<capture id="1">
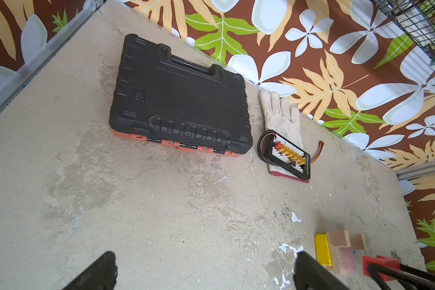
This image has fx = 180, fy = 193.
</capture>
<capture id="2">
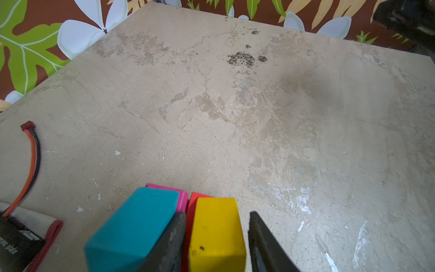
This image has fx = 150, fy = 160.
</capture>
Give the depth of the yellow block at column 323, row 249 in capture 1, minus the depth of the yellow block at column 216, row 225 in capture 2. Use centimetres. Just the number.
30.6
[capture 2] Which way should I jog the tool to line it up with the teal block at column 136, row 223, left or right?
left
